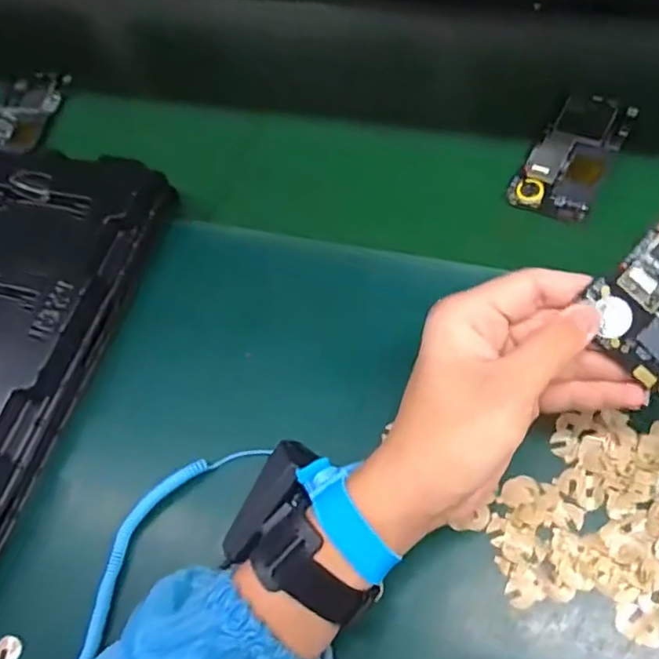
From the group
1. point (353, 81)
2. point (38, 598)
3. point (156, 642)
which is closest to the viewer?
point (156, 642)

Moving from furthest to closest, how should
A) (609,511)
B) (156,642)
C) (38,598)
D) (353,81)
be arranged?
(353,81) > (38,598) > (609,511) > (156,642)

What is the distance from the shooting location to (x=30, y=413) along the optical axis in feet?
1.470

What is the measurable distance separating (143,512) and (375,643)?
17.1cm

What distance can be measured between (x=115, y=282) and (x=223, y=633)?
0.951 feet

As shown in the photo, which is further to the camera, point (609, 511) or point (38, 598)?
point (38, 598)

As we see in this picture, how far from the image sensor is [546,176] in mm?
465

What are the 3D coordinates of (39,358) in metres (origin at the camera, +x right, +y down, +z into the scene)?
(-0.186, 0.023, 0.454)

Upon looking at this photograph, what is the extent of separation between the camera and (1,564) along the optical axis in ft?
1.412

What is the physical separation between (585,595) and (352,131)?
0.460 metres

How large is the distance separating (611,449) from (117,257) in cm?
37.5

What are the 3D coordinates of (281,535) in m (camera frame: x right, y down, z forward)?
(-0.021, 0.101, 0.299)

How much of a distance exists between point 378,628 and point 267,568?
90mm

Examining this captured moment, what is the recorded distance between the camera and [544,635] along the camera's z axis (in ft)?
1.016

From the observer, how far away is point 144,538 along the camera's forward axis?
1.337 feet

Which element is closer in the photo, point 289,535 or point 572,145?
point 289,535

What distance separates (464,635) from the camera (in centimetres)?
32.1

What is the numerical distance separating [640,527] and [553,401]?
9.7 cm

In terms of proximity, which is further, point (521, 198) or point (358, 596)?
point (521, 198)

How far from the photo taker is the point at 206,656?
0.901 feet

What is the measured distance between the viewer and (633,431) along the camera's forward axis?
0.345m

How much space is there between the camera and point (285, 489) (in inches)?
13.22

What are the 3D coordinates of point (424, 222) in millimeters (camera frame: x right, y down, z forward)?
(104, -109, 651)
